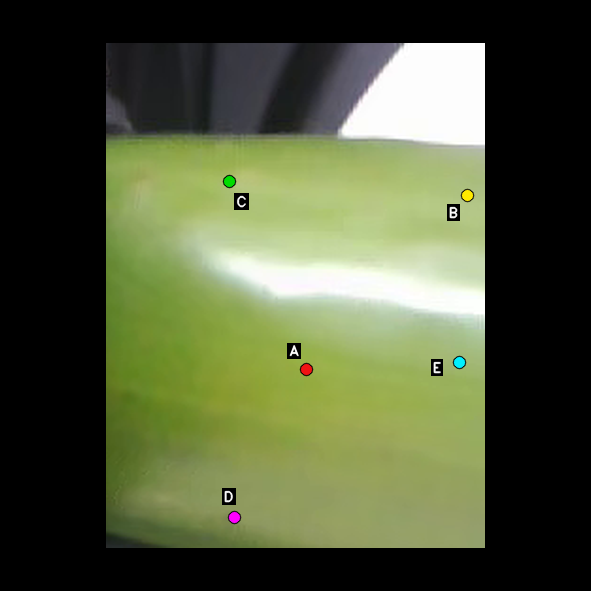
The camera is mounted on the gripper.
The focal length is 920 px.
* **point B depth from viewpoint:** 83mm
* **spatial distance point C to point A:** 22mm
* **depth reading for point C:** 92mm
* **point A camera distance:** 81mm
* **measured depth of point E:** 76mm
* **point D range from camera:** 88mm
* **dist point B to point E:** 16mm
